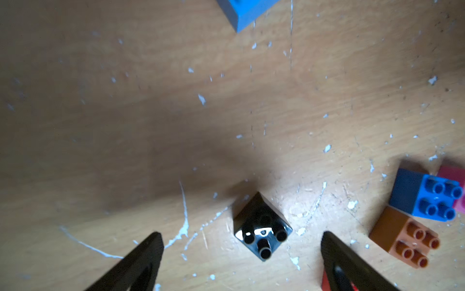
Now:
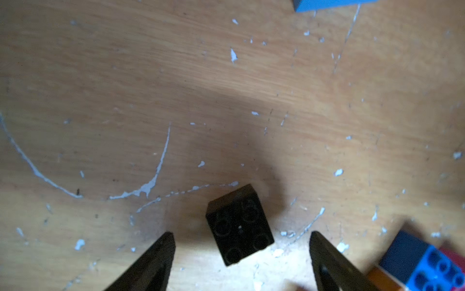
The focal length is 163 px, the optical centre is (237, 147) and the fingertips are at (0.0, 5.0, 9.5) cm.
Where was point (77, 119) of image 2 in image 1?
[113, 207]
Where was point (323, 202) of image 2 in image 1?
[323, 178]
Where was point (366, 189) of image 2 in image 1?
[357, 150]
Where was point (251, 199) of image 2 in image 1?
[261, 209]
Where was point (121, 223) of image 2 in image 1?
[178, 261]
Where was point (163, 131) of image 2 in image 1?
[176, 185]
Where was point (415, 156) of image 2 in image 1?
[392, 101]
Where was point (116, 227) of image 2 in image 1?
[176, 265]
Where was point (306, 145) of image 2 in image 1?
[291, 140]
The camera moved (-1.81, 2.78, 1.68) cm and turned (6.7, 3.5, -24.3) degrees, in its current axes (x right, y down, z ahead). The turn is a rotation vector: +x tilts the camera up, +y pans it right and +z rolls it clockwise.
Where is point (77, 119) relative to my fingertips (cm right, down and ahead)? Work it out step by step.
In image 1: (113, 207)
Lens distortion: small, but non-square pixels can throw off triangulation
Depth by eye ~ 9.8 cm
Right of the camera = (x - centre x) * depth / focal length = (77 - 237) * 9.8 / 163 = -9.6 cm
Down from the camera = (y - centre y) * depth / focal length = (119 - 147) * 9.8 / 163 = -1.7 cm
Offset = (right, down, depth) - fingertips = (-9.6, -1.7, 9.8) - (0.0, 5.0, 9.5) = (-9.6, -6.7, 0.3) cm
Is that point where the fingertips would close? no
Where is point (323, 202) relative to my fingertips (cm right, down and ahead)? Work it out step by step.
In image 1: (323, 178)
Lens distortion: small
Corrected for the turn = (323, 178) rotated by (-6.7, -3.5, 24.3) degrees = (290, 228)
Parallax in x = 290 - 323 = -33 px
Pixels from centre = 290 - 237 = 53 px
Depth = (focal length * move right - pixels from centre * move ahead) / parallax = (163 * (-1.81) - 53 * 1.68) / (-33) = (-295.03 - 89.04) / (-33) = -384.07 / (-33) = 11.6 cm
Right of the camera ~ 6.1 cm
Down from the camera ~ 3.7 cm
Offset = (right, down, depth) - fingertips = (6.1, 3.7, 11.6) - (0.0, 5.0, 9.5) = (6.1, -1.3, 2.1) cm
Is that point where the fingertips would close? no
